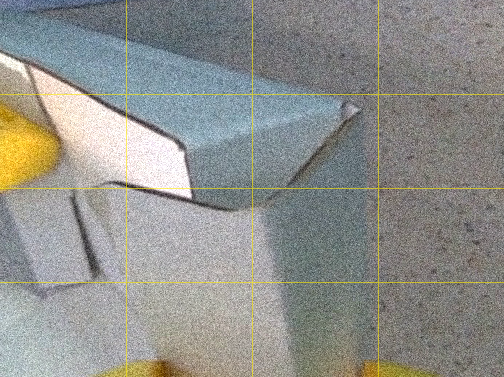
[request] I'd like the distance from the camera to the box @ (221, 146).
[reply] From where the picture was taken, the box @ (221, 146) is about 7.6 cm away.
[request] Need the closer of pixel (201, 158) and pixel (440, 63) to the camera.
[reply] Looking at pixel (201, 158) and pixel (440, 63), the camera sits closer to pixel (201, 158).
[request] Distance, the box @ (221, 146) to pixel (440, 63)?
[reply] Measured point to point, the box @ (221, 146) and pixel (440, 63) are 24.8 cm apart.
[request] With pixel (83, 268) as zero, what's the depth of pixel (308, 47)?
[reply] How much farther pixel (308, 47) is than pixel (83, 268) from the camera: 5.2 cm.
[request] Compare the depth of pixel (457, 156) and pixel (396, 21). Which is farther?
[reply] In terms of distance to the camera, between pixel (457, 156) and pixel (396, 21) the larger belongs to pixel (396, 21).
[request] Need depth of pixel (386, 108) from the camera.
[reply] The distance from the camera to pixel (386, 108) is 29.4 cm.
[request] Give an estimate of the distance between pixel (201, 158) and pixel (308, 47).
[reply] Measured point to point, pixel (201, 158) and pixel (308, 47) are 27.1 cm apart.
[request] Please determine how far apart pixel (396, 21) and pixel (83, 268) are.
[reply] A straight line from pixel (396, 21) to pixel (83, 268) would be 21.3 cm long.
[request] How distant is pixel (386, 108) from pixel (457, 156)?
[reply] The distance separating pixel (457, 156) and pixel (386, 108) is roughly 4.6 cm.
